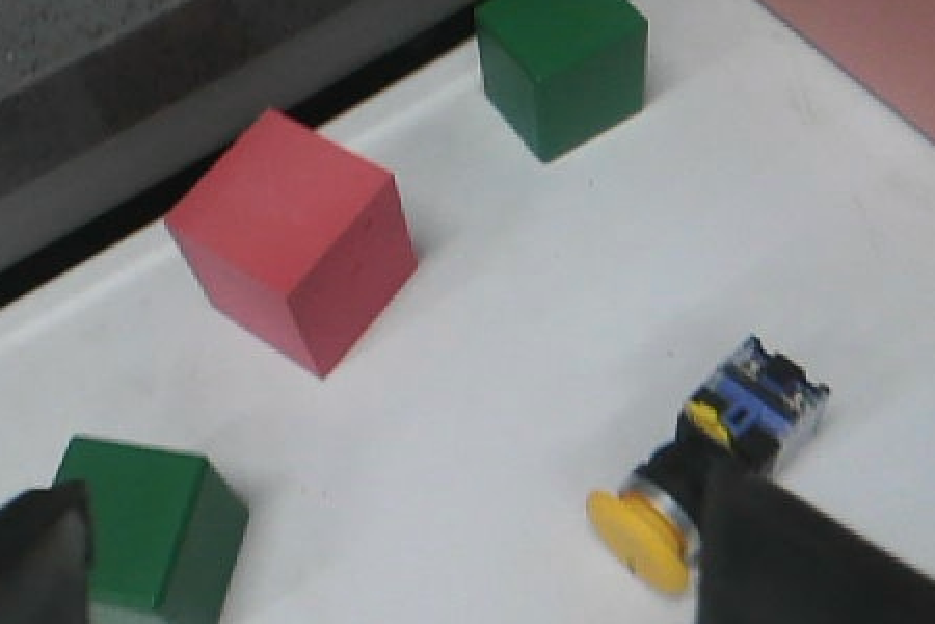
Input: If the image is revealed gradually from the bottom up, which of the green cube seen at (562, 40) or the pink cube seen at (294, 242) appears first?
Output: the pink cube
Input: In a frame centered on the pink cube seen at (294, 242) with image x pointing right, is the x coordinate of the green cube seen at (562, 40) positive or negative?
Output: positive
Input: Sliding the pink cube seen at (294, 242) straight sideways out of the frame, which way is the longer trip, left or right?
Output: right
